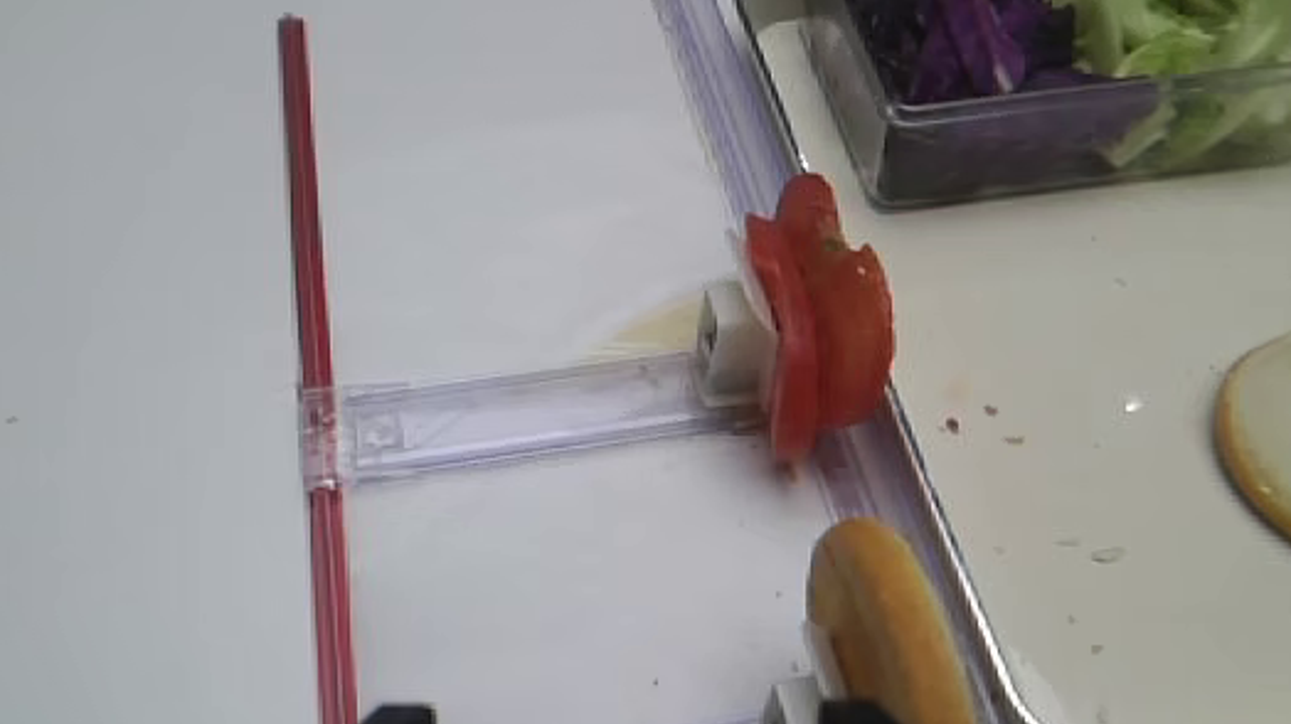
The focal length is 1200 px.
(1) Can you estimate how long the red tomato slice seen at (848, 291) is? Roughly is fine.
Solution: approx. 5 centimeters
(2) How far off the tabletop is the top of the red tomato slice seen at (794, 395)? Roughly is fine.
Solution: approx. 6 centimeters
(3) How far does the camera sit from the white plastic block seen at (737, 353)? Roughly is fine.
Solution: approx. 39 centimeters
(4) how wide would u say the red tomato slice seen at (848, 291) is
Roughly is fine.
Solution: approx. 2 centimeters
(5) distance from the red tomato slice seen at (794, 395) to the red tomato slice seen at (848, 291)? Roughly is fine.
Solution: approx. 4 centimeters
